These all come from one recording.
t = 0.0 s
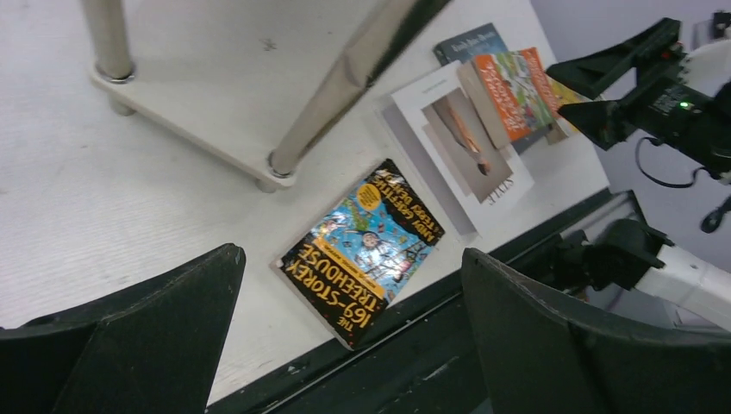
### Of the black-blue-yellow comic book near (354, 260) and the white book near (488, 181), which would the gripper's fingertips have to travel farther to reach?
The white book

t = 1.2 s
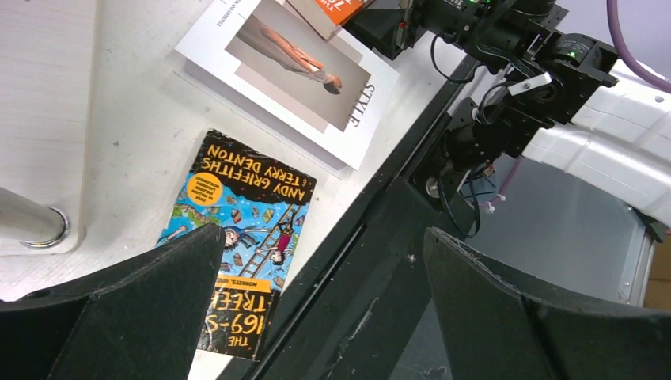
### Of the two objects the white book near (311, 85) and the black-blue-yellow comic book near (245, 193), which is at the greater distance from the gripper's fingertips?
The white book

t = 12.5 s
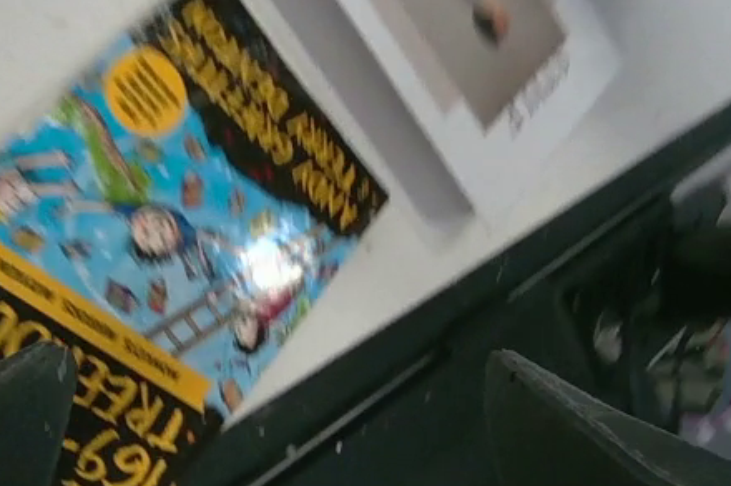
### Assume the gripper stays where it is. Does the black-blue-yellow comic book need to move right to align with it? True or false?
True

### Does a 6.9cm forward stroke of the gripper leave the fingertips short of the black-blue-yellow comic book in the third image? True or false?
True

